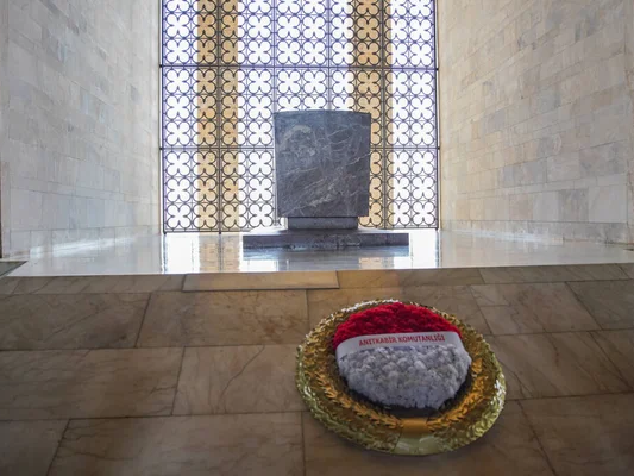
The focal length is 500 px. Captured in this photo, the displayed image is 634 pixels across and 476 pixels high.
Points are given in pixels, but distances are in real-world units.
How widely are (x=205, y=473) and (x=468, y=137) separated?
27.8 ft

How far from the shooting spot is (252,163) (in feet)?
33.3

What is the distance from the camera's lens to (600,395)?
2358 mm

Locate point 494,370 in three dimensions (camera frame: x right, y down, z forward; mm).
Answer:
(815, 609, 2310)

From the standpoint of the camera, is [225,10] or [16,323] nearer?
[16,323]

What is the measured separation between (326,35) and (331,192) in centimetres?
525

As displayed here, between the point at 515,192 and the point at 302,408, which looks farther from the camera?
the point at 515,192

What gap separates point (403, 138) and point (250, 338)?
8.52 m

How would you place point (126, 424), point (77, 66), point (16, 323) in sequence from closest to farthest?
point (126, 424) → point (16, 323) → point (77, 66)

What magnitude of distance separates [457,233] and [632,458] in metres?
6.99

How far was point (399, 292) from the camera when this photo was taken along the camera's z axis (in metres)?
3.05

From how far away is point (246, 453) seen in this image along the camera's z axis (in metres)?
2.03

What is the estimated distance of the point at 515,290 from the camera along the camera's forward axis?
10.1 feet

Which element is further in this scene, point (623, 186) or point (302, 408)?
point (623, 186)

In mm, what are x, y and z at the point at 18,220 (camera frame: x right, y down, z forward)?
(-2857, -165, 4827)

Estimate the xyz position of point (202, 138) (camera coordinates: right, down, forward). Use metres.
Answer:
(-2.33, -2.02, 10.26)

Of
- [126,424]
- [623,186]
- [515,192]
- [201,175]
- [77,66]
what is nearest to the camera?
[126,424]

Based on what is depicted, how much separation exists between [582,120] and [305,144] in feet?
11.2

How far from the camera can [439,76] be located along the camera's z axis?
10.6m

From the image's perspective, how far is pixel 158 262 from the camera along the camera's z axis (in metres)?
4.07

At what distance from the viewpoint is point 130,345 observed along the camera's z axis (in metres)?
2.58

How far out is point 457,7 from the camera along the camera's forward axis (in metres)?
9.65

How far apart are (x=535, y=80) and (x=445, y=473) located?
21.5 ft
